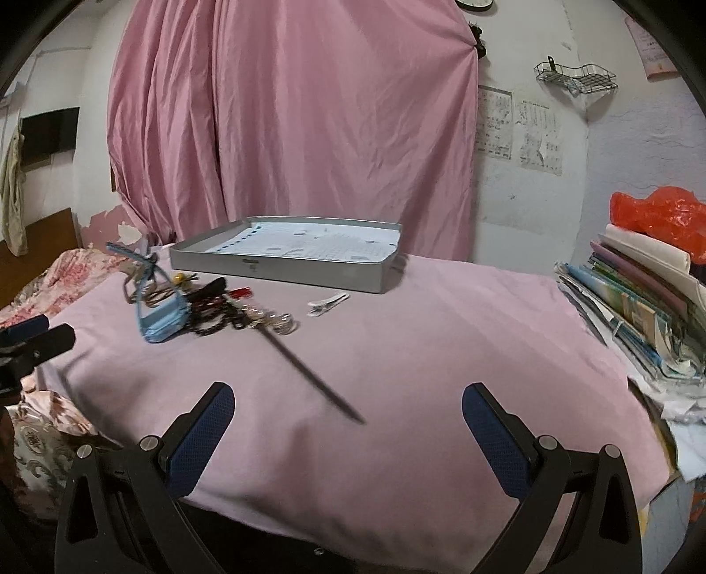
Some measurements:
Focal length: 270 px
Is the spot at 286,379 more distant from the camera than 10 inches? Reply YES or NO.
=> NO
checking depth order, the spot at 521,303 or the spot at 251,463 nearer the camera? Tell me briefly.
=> The spot at 251,463 is closer to the camera.
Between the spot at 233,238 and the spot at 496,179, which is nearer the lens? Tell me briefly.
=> Pretty sure it's the spot at 233,238.
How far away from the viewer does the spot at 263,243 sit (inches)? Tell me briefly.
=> It's roughly 18.6 inches from the lens.
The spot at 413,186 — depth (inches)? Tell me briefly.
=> Roughly 31.4 inches from the viewpoint.
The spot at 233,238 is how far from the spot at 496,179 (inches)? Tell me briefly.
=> I'd say 34.6 inches.
